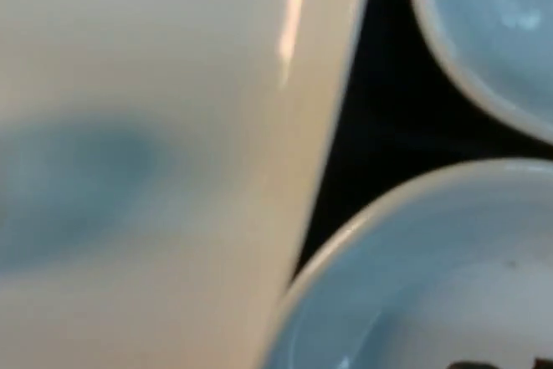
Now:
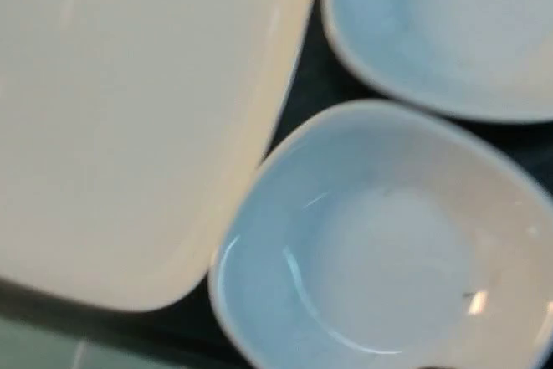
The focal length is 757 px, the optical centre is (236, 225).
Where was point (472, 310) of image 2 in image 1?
out of view
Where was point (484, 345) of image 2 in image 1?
out of view
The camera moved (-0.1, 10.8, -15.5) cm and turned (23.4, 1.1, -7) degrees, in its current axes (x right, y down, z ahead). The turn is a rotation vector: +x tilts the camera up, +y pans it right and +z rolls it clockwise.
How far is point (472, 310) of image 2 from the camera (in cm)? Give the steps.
Match in image 1: out of view, so can't triangulate
Depth ≈ 32.0 cm
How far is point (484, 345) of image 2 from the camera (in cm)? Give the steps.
Match in image 1: out of view, so can't triangulate
Depth ≈ 31.5 cm
